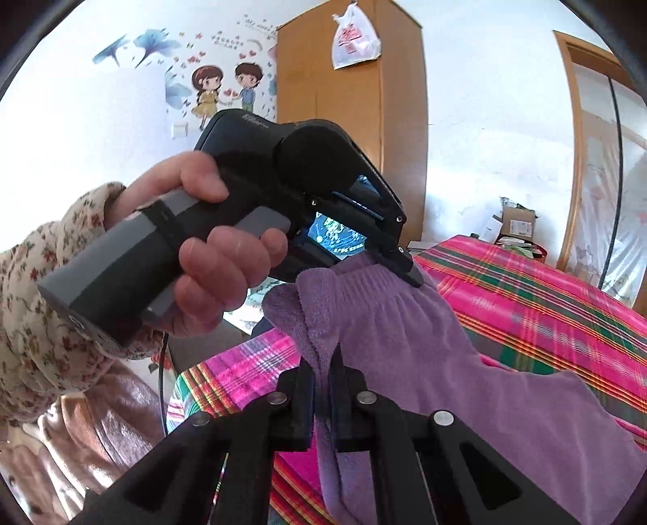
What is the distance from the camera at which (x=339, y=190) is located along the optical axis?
0.12 meters

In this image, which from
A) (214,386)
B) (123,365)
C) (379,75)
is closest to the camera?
(214,386)

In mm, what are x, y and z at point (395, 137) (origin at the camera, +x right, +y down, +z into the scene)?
(363, -710, 1019)

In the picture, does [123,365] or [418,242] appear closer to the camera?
[123,365]

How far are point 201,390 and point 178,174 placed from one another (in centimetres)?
19.5

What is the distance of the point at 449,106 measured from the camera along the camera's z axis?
1057mm

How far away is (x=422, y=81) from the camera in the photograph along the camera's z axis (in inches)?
40.31

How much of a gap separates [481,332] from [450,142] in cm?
141.1

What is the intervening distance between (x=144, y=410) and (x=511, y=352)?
0.70m

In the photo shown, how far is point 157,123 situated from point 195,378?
1.39 metres

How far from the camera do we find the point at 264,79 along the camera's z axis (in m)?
1.19

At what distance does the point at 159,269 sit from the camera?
0.07 metres

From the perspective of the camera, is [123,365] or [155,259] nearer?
[155,259]

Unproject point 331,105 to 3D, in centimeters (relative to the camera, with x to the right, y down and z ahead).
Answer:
(5.6, -91.8, 103.9)

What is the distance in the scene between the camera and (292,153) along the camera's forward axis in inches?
4.10

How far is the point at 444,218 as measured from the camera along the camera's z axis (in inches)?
55.06

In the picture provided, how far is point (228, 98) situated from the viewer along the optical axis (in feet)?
3.65

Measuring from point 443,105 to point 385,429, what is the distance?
5.529 feet

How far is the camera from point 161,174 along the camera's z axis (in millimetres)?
81

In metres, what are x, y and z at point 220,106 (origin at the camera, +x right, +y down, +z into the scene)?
(-0.593, -1.051, 1.108)

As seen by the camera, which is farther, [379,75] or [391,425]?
[379,75]

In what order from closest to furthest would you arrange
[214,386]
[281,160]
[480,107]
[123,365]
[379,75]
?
[281,160] → [214,386] → [123,365] → [379,75] → [480,107]

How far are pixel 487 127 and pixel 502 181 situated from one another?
12.87 inches
